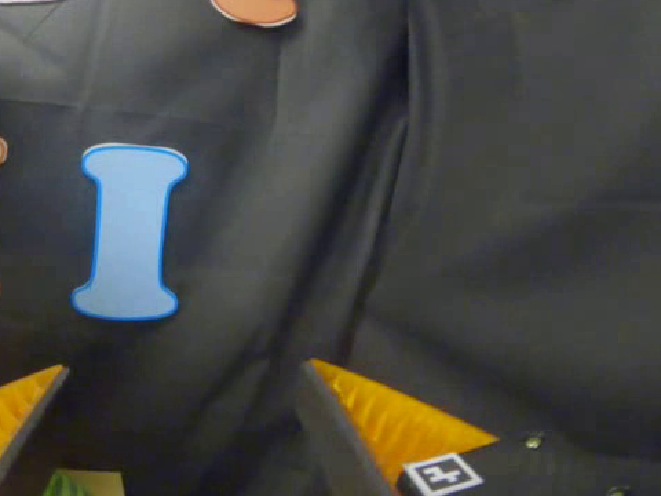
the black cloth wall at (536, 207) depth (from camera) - 579 millimetres
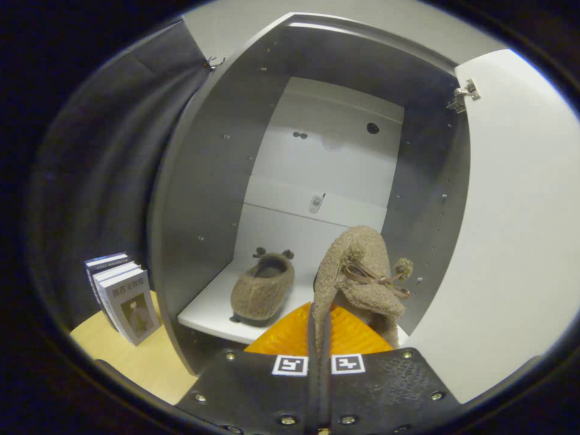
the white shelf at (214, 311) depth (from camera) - 227 millimetres
